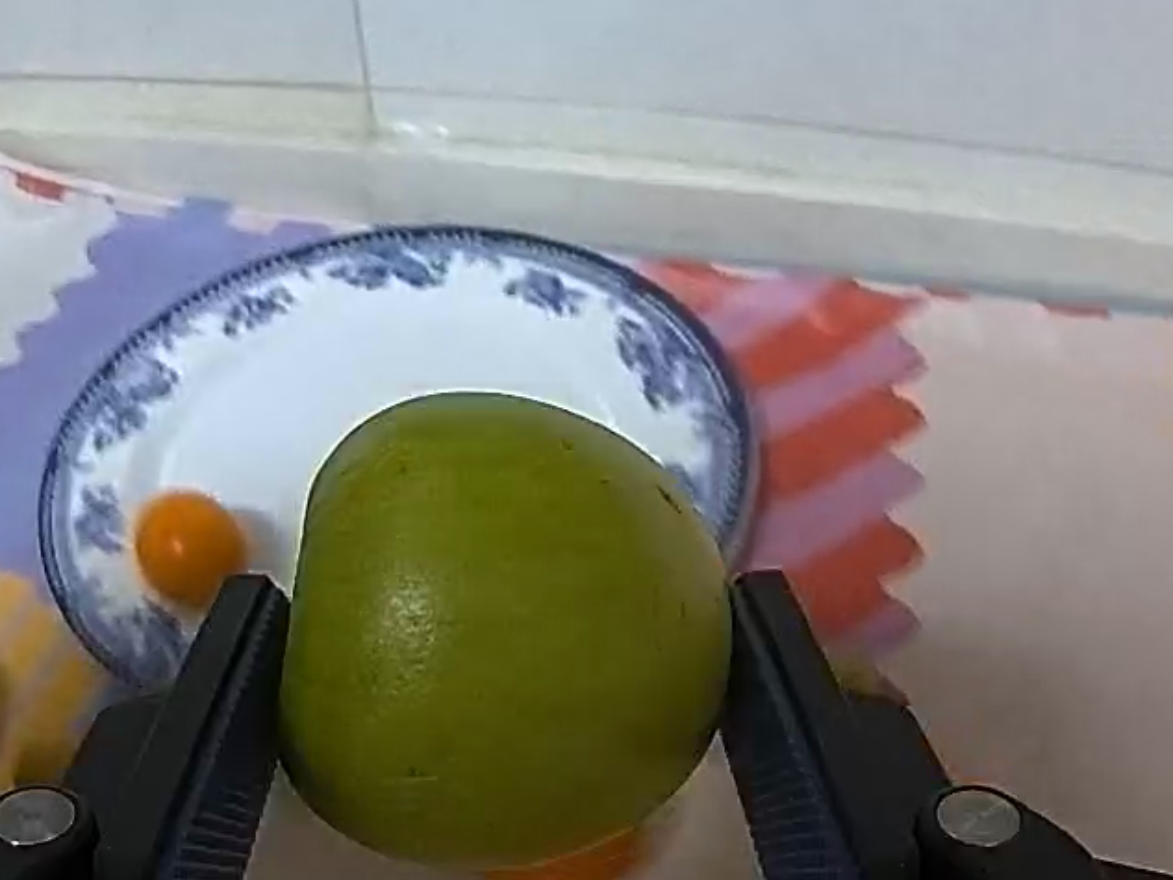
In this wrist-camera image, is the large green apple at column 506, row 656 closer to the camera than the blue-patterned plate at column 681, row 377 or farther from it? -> Closer
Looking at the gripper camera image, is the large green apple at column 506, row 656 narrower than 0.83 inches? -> No
